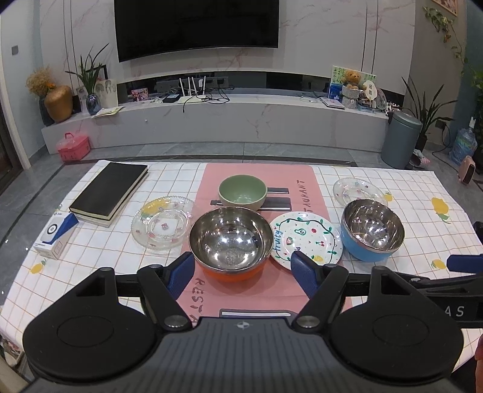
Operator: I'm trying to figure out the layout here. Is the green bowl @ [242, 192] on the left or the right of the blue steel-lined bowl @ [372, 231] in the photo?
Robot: left
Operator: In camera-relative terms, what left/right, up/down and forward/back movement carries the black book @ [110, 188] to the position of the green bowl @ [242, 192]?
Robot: right: 12.9 inches, down: 0.5 inches and back: 0.7 inches
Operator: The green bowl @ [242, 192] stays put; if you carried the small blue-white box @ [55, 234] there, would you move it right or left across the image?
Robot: right
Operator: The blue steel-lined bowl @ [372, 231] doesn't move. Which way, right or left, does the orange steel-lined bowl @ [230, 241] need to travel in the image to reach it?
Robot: right
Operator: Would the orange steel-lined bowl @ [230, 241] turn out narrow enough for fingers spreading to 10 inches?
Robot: yes
